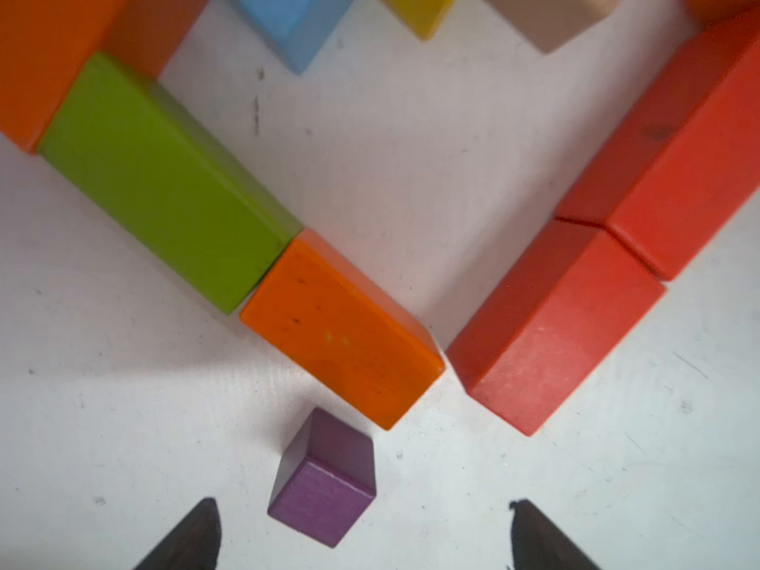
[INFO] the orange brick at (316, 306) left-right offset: left by 0.013 m
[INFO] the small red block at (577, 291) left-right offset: right by 0.065 m
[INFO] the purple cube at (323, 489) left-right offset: left by 0.013 m
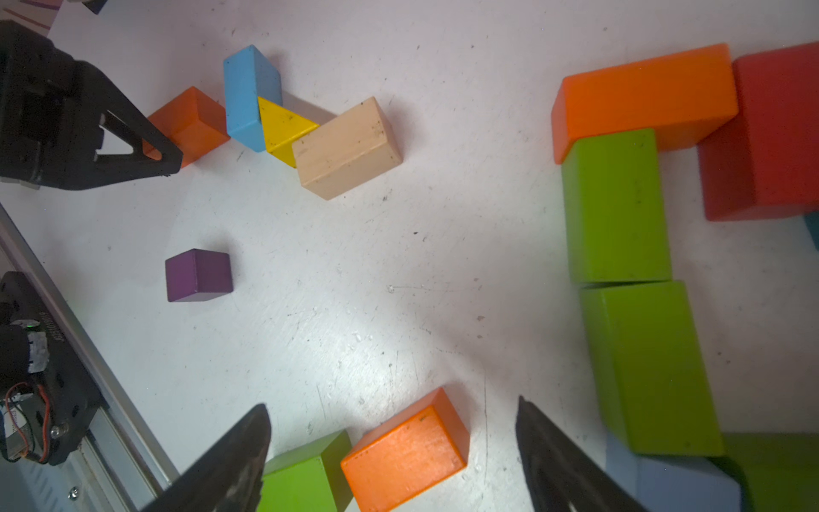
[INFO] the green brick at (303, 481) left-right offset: left by 0.052 m
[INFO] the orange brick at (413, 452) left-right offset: right by 0.008 m
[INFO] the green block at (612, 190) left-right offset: right by 0.095 m
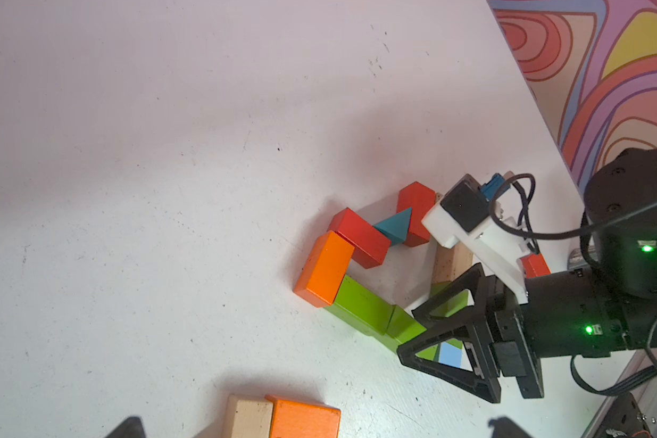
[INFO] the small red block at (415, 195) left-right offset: right by 0.114 m
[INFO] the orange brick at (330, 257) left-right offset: right by 0.016 m
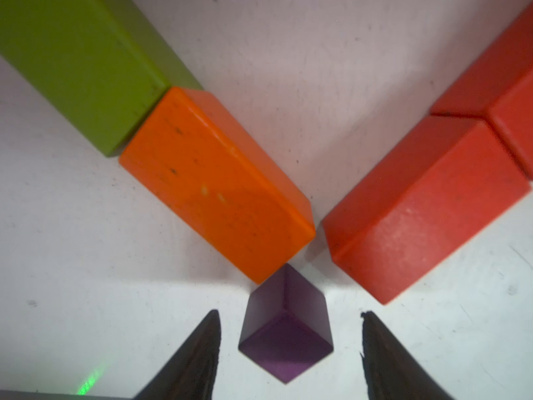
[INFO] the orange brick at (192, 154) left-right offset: left by 0.028 m
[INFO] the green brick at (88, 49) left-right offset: left by 0.051 m
